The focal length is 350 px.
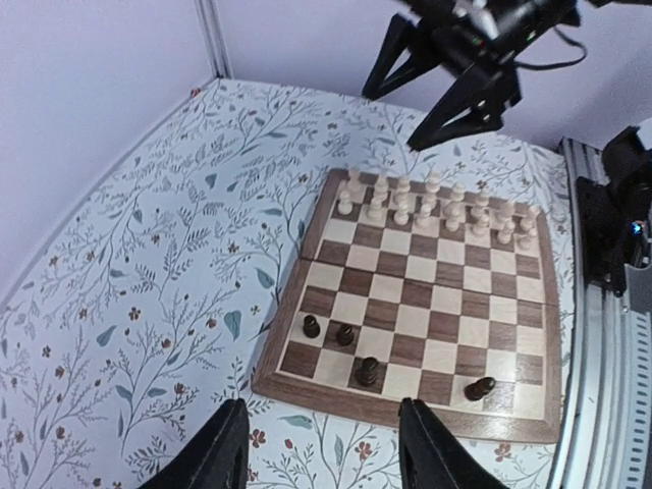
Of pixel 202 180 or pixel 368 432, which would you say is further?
pixel 202 180

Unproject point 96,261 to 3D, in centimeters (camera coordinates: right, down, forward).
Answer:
(-30.7, 3.0, 40.2)

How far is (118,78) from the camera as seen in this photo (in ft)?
1.598

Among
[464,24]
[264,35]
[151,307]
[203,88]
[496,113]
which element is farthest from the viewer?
[203,88]

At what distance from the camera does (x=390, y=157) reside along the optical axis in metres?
0.486

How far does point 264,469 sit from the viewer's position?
0.259 meters

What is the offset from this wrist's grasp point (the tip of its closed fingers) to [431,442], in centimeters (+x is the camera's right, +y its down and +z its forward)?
(2.5, -0.5, -2.6)

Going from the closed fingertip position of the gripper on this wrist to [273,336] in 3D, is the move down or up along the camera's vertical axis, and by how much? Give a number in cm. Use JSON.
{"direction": "down", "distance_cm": 3.8}

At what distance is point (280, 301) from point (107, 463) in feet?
0.835

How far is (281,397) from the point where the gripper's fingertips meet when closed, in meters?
0.205

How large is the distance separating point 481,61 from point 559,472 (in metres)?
0.365

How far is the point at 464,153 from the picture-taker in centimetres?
48.6

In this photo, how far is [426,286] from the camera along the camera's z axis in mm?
332

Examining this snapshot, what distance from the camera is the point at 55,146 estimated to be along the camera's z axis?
16.47 inches

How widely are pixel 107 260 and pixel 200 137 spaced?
25.8 centimetres

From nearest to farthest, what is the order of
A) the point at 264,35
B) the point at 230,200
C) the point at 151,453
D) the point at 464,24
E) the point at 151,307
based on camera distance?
the point at 464,24 < the point at 151,453 < the point at 151,307 < the point at 230,200 < the point at 264,35

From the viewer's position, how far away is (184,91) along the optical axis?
25.45 inches

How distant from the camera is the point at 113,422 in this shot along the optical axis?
0.918 feet

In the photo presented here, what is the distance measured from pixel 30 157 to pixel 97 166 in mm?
135

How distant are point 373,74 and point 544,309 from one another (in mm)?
284

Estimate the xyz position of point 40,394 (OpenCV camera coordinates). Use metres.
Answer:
(-0.338, 0.186, 0.291)

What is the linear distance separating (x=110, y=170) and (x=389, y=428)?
0.568m

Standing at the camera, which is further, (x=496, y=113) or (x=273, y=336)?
(x=273, y=336)

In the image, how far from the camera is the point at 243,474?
8.6cm

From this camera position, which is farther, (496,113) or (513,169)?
(513,169)

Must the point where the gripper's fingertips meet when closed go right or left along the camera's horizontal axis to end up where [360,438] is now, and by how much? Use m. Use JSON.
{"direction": "right", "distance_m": 0.032}

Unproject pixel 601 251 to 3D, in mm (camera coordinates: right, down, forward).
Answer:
(367, 15, 356)
